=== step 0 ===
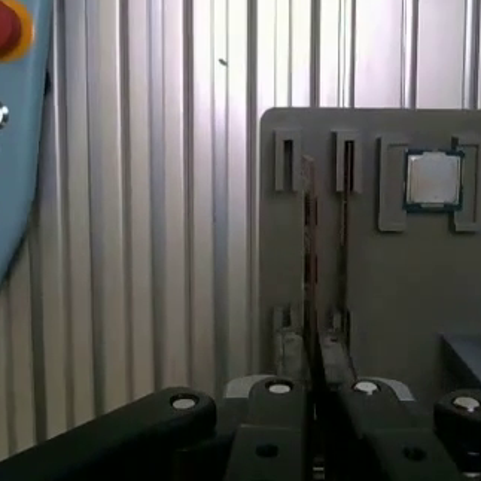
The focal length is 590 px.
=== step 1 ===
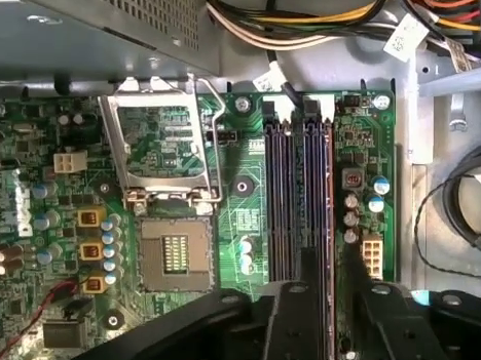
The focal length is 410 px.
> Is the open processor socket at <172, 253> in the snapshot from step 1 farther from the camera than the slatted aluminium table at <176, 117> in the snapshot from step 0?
No.
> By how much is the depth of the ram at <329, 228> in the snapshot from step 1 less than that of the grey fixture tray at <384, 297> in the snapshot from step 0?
0.168 m.
